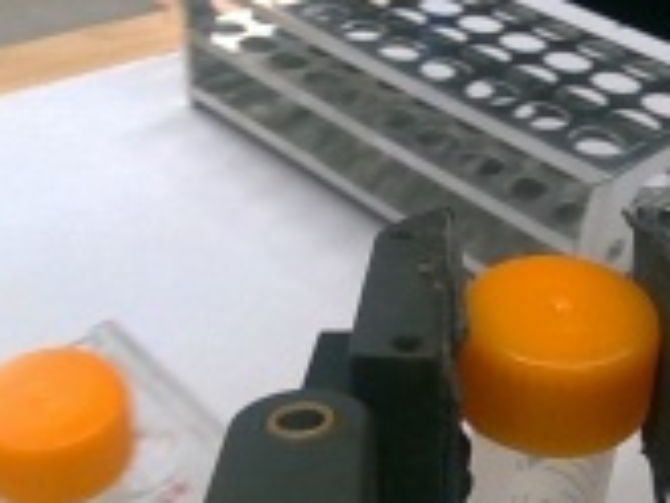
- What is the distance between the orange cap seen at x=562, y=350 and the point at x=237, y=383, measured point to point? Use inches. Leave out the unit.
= 8.5
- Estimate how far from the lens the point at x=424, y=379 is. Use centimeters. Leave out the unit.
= 7.9
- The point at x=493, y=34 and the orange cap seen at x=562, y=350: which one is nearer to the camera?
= orange cap seen at x=562, y=350
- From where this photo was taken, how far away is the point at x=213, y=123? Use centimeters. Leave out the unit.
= 44.4
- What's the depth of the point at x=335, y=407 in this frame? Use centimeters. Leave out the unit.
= 7.5
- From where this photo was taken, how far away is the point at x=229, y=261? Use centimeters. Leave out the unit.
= 35.5
